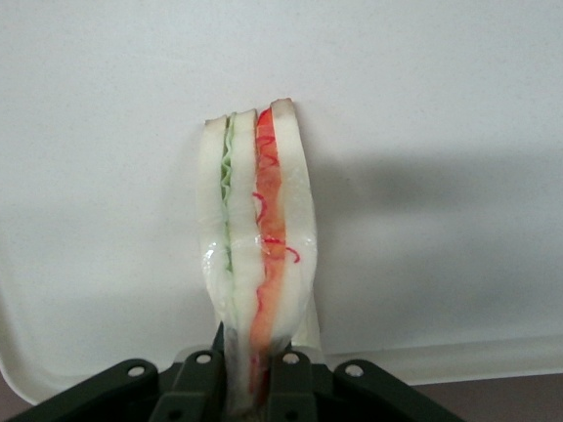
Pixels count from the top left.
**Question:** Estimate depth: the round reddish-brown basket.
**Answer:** No round reddish-brown basket in view, so I can't say.

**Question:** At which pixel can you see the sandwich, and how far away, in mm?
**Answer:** column 260, row 224, 155 mm

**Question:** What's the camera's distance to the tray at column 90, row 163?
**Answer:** Roughly 215 mm.

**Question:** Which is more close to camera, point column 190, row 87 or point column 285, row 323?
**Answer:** That's point column 285, row 323.

